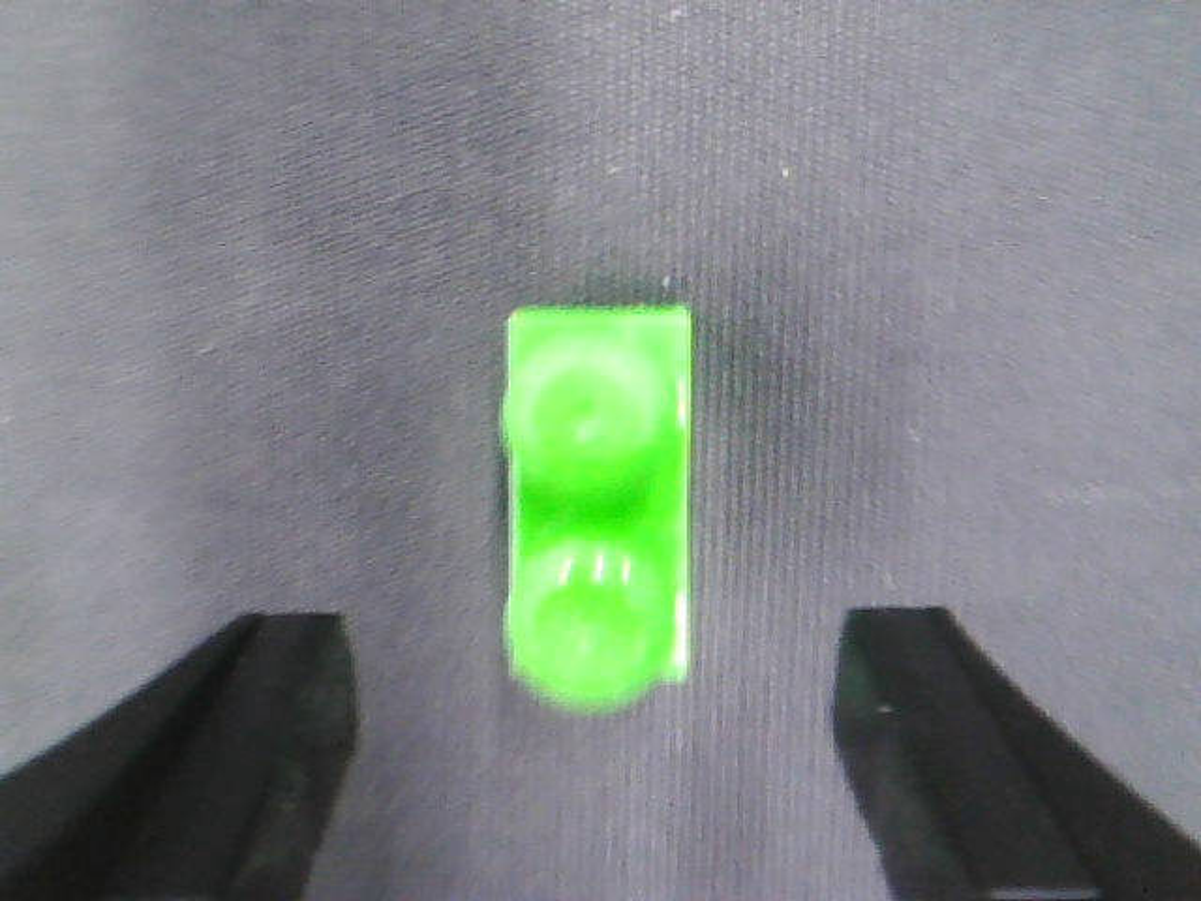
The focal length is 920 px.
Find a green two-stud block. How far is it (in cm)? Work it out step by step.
Location: (595, 507)
Edges: (596, 308), (596, 710)
Apparent size = 710 − 308 = 402 px
Physical size ≈ 6.3 cm
Depth = focal length × physical size ÷ apparent size = 920 × 6.3 ÷ 402 = 14.4 cm
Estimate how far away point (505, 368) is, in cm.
18.2
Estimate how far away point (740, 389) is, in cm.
17.6
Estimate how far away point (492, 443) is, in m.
0.18
